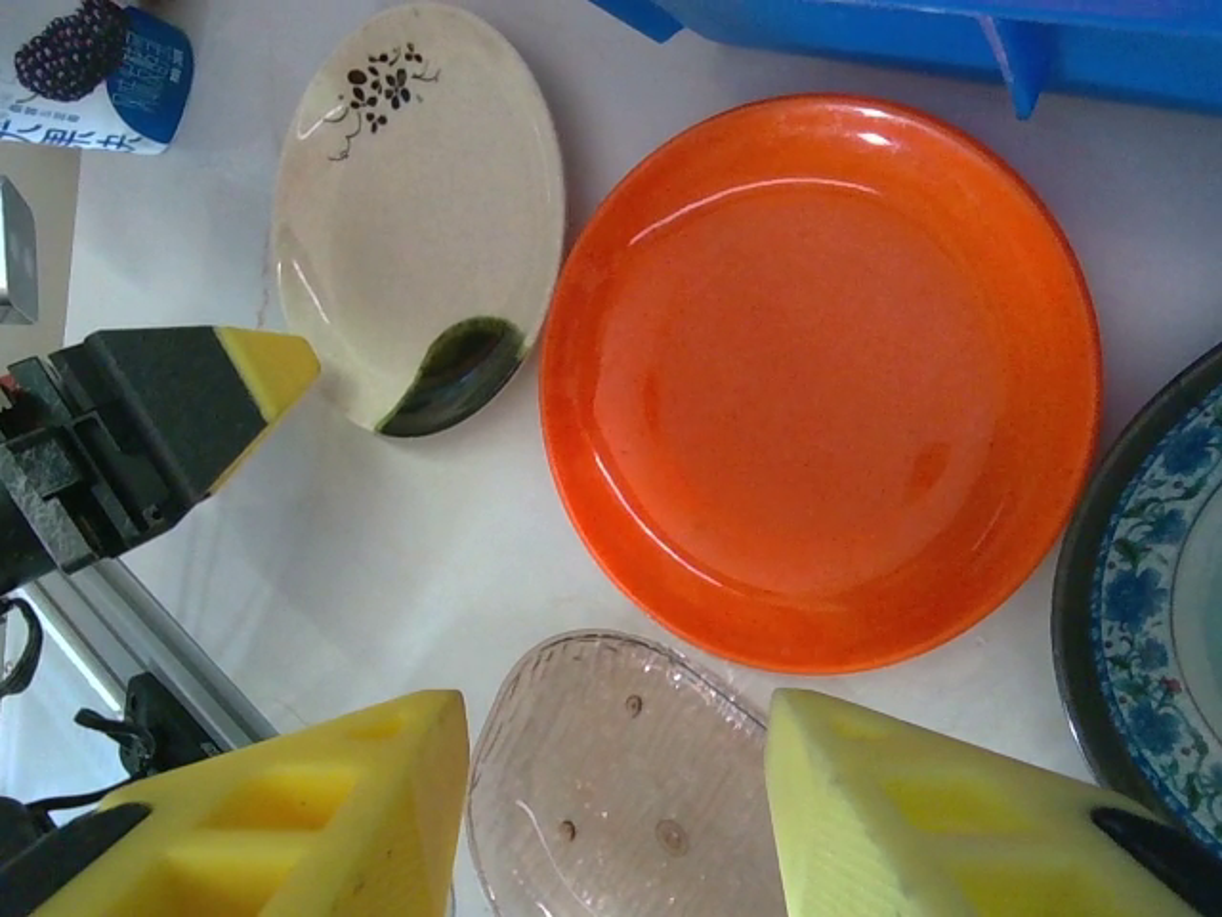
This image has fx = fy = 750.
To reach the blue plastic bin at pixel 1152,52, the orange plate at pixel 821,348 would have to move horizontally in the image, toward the right.
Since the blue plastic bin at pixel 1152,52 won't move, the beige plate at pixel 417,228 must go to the right in the image to meet it.
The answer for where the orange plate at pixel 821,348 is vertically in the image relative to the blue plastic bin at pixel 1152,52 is down.
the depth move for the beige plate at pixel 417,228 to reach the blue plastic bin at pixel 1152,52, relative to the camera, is closer
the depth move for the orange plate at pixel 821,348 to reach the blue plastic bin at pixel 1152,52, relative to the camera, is closer
